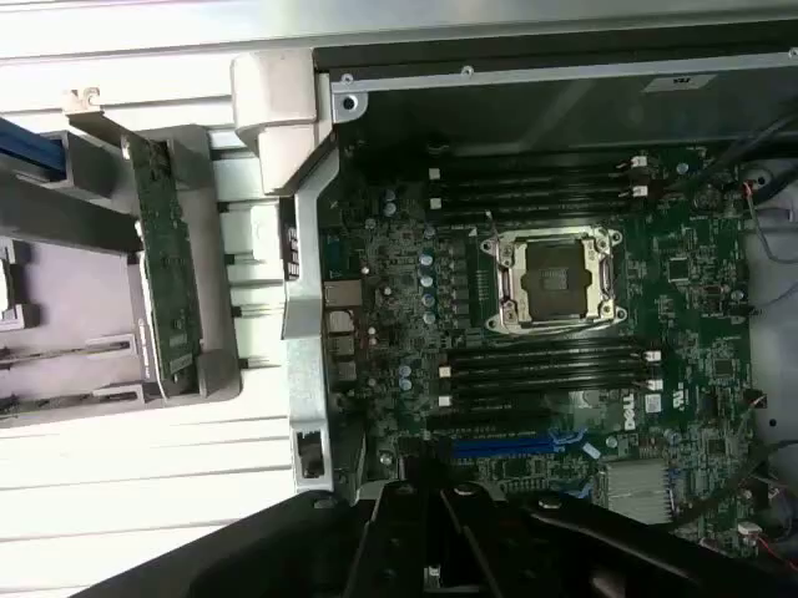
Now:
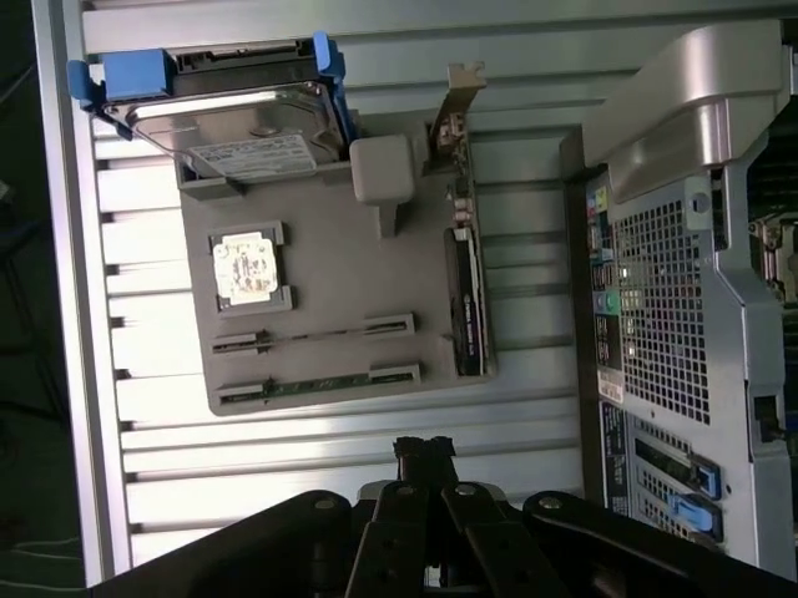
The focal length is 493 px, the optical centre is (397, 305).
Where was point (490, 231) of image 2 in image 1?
[235, 249]
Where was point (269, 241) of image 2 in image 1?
[2, 260]
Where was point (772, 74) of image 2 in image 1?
[307, 103]
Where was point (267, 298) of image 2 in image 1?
[0, 317]
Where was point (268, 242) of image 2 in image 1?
[1, 261]
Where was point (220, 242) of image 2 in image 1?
out of view
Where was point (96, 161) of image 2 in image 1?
out of view
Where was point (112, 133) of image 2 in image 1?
out of view
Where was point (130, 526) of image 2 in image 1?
out of view
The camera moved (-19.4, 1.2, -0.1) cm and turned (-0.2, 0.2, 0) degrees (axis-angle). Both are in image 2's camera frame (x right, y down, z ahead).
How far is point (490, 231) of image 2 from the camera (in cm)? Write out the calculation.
Match in image 1: (235, 249)
Lens distortion: small
With the camera's turn undone = (235, 249) rotated by (0.2, -0.2, 0) degrees = (233, 247)
Shift in x = 233 - 490 = -257 px
Pixels from centre = 233 - 397 = -164 px
Depth = (focal length × move right - pixels from centre × move ahead) / shift = (493 × (-19.4) - (-164) × (-0.1)) / (-257) = (-9564.2 - 16.4) / (-257) = -9580.6 / (-257) = 37.3 cm
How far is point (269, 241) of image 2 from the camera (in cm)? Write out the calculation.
Match in image 1: (2, 260)
Lens distortion: small
With the camera's turn undone = (2, 260) rotated by (0.2, -0.2, 0) degrees = (-1, 258)
Shift in x = -1 - 269 = -270 px
Pixels from centre = -1 - 397 = -398 px
Depth = (focal length × move right - pixels from centre × move ahead) / shift = (493 × (-19.4) - (-398) × (-0.1)) / (-270) = (-9564.2 - 39.8) / (-270) = -9604 / (-270) = 35.6 cm
